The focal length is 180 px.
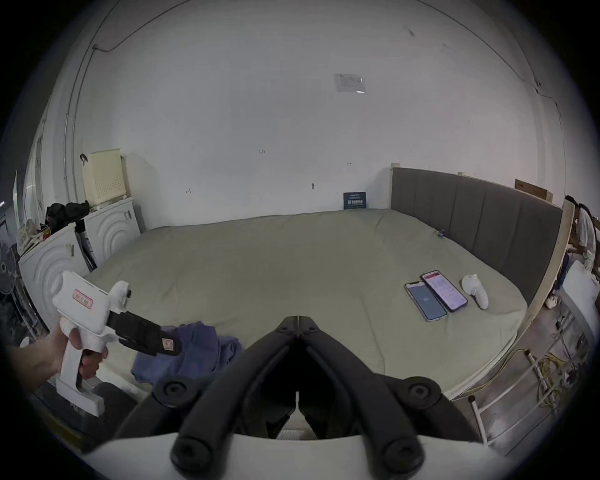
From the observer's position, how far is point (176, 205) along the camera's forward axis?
1.246 metres

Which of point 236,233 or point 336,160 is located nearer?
point 236,233

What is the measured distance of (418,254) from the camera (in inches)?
22.25

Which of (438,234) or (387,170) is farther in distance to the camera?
(387,170)

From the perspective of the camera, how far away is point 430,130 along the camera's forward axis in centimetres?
104.4

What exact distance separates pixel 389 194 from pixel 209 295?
4.499 ft

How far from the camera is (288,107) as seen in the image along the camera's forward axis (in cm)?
100.6

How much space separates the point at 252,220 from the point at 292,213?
29.8cm

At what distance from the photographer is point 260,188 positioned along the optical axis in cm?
123.2

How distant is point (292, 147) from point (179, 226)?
1.088m

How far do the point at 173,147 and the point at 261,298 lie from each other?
4.610ft

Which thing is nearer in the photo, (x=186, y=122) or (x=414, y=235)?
(x=414, y=235)

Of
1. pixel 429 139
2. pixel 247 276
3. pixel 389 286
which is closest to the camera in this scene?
pixel 389 286

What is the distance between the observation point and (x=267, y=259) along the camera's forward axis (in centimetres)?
65.7

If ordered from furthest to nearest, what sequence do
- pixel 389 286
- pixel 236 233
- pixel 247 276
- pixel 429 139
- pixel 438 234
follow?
pixel 429 139
pixel 236 233
pixel 438 234
pixel 247 276
pixel 389 286

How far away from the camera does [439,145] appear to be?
1088mm

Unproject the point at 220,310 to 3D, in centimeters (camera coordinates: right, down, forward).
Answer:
(-21.2, 18.7, 42.1)

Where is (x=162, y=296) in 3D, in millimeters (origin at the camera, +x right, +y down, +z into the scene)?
(-459, 186, 458)

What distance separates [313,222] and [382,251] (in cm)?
49.1

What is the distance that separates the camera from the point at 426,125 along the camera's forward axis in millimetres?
1028

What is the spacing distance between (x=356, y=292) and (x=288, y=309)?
7.46 inches

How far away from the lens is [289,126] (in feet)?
3.491

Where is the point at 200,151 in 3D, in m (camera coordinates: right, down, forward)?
(-0.749, -0.670, 1.093)
